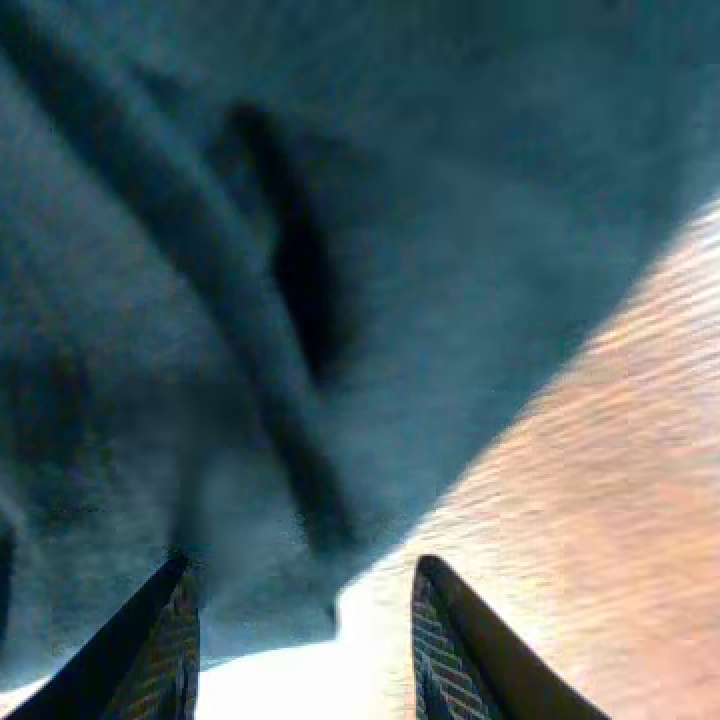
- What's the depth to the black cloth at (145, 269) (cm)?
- about 9.5 cm
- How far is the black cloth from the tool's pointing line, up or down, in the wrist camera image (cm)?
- up: 4.3 cm
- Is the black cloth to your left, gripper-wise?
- yep
